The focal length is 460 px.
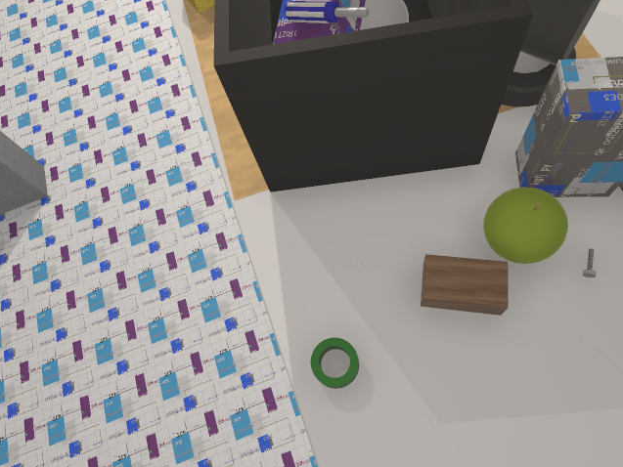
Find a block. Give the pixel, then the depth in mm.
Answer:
(465,284), 475 mm

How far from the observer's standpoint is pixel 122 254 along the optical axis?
1.511 meters

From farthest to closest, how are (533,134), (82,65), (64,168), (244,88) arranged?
1. (82,65)
2. (64,168)
3. (533,134)
4. (244,88)

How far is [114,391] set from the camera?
133.3 cm

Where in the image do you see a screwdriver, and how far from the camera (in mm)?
[321,11], 475 mm

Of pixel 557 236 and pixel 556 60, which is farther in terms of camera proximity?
pixel 556 60

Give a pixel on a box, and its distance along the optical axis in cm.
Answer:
[577,131], 42.3 cm

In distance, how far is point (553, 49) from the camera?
0.500 m

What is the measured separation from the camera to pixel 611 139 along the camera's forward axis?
43.0cm

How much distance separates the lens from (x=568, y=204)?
530 millimetres

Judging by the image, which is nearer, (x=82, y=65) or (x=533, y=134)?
(x=533, y=134)

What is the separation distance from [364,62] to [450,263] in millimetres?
222

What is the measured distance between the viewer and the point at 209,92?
671 millimetres

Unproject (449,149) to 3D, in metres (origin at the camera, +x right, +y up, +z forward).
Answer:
(0.158, 0.096, 0.532)

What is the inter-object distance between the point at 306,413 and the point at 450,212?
0.910 ft

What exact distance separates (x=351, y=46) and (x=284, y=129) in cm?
12.1

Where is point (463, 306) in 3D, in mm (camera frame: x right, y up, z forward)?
(157, -75, 480)

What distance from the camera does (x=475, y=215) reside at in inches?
21.24

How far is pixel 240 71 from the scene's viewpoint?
0.398 meters

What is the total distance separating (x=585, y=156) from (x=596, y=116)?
2.57 inches
